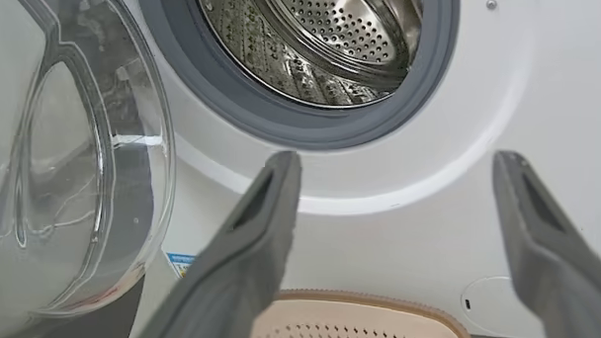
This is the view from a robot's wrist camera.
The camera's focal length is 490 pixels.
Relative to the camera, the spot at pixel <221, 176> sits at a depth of 65 cm.
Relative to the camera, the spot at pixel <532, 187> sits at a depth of 9 cm.
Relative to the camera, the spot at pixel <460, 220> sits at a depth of 53 cm.
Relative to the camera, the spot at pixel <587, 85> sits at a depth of 38 cm.
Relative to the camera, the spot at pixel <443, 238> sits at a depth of 55 cm.
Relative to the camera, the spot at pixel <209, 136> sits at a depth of 63 cm.
